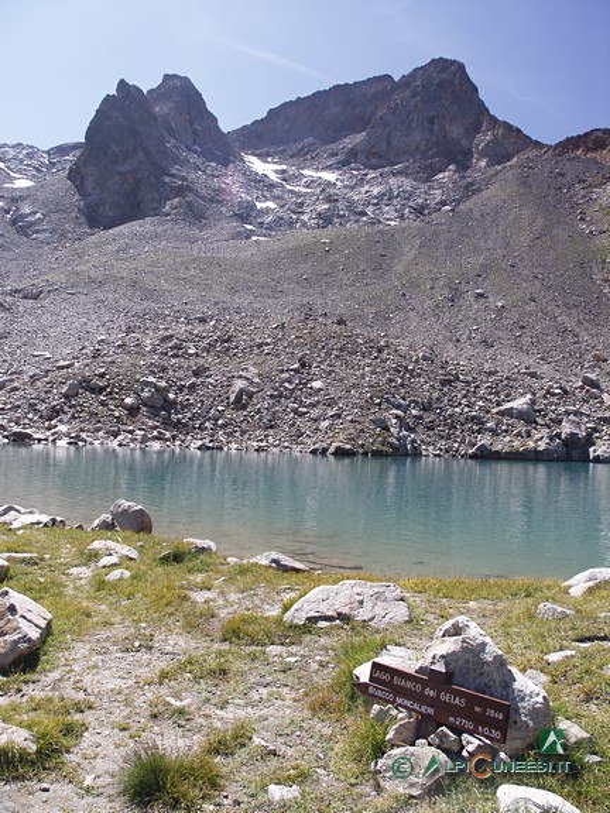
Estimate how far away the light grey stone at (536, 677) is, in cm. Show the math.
Edges: (527, 669), (546, 683)
Real size ≈ 30.7 cm
Size in pixels = √((546 − 527)² + (683 − 669)²) = 24 px
Focal length ≈ 650 px
Distance = focal length × real size / size in pixels = 650 × 30.7 / 24 = 831.5 cm
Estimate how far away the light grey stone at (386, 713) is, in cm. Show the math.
Edges: (369, 713), (398, 715)
Real size ≈ 31.6 cm
Size in pixels = √((398 − 369)² + (715 − 713)²) = 29 px
Distance = focal length × real size / size in pixels = 650 × 31.6 / 29 = 708.3 cm
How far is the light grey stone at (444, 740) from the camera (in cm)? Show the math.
Edges: (428, 736), (461, 751)
Real size ≈ 35.5 cm
Size in pixels = √((461 − 428)² + (751 − 736)²) = 36 px
Distance = focal length × real size / size in pixels = 650 × 35.5 / 36 = 641.0 cm
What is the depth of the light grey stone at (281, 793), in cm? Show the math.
Edges: (267, 793), (299, 793)
Real size ≈ 30.6 cm
Size in pixels = 299 − 267 = 32 px
Distance = focal length × real size / size in pixels = 650 × 30.6 / 32 = 621.6 cm
